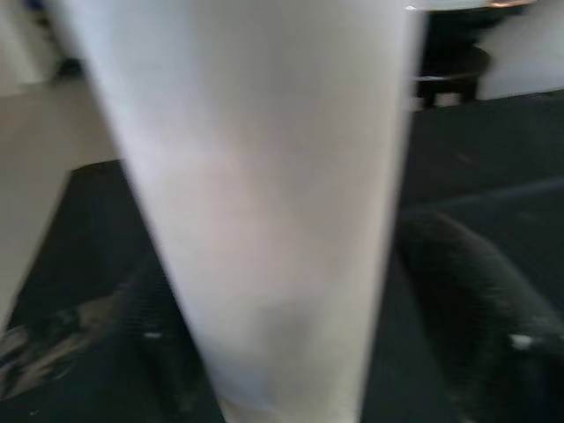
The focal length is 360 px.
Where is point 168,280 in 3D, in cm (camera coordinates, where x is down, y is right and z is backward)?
(1.3, -1.9, -6.1)

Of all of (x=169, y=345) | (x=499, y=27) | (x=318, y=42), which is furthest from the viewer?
(x=499, y=27)

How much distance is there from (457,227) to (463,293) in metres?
0.01

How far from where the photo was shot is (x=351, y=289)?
58 millimetres

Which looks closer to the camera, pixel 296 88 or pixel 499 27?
pixel 296 88

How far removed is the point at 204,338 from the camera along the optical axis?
0.06m

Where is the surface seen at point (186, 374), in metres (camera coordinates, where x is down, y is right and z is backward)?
(0.029, -0.017, -0.062)

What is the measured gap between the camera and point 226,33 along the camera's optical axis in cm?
3.7

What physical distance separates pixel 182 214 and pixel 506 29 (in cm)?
97.8

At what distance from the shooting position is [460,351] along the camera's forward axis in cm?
6.4

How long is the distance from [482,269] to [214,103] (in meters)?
0.05

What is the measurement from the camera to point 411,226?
0.07 metres

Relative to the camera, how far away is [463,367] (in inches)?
2.46

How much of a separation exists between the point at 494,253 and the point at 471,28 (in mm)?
902

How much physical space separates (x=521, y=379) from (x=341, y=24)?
0.06 metres

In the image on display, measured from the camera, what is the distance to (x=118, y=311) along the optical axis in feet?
0.18

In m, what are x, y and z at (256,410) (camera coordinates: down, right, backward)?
(0.044, -0.006, -0.076)

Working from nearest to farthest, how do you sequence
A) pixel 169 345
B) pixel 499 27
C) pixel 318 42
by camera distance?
pixel 318 42 → pixel 169 345 → pixel 499 27

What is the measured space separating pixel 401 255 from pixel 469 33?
90.2cm

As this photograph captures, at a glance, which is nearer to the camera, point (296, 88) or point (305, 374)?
point (296, 88)

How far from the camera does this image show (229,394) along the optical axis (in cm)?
7.3

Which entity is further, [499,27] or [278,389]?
[499,27]

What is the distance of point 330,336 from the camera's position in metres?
0.06
